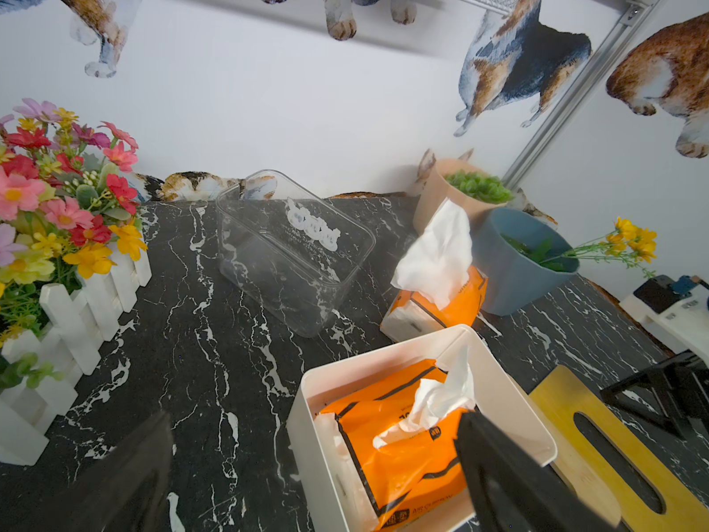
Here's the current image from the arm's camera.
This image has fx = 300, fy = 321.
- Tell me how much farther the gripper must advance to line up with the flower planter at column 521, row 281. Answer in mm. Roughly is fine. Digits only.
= 300
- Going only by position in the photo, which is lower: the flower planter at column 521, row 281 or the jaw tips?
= The jaw tips.
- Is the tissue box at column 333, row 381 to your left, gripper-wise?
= No.
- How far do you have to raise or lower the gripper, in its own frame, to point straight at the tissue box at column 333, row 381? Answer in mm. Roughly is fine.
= down 131
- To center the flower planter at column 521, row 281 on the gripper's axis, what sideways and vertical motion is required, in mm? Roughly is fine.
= right 287, down 127
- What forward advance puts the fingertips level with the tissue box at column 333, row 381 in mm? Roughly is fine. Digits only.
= 137
